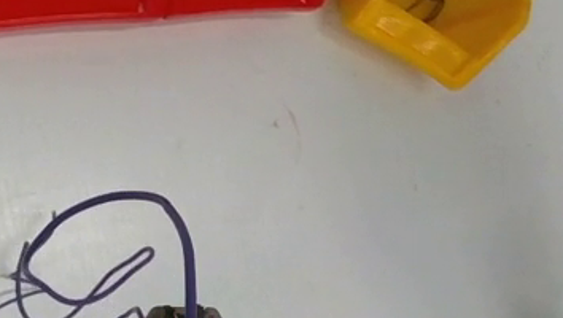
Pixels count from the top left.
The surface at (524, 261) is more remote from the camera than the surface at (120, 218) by 0.231 meters.
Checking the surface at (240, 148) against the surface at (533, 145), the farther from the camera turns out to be the surface at (533, 145).
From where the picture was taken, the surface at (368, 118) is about 0.537 meters away.
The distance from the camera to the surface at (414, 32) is 0.509 meters.
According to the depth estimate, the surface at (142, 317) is 0.407 meters from the camera.
